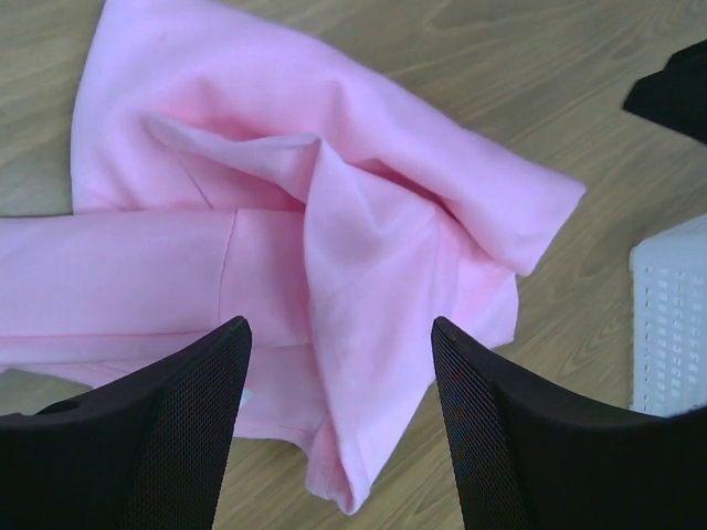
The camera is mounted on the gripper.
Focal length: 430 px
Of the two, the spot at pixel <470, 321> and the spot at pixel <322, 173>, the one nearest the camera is the spot at pixel <322, 173>.
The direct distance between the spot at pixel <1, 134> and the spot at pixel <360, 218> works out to 14cm.
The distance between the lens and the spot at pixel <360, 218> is 17cm.
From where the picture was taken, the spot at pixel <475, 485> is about 9cm away.
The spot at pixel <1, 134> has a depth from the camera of 16cm.
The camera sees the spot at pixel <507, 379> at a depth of 9cm.
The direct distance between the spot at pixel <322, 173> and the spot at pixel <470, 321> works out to 14cm.
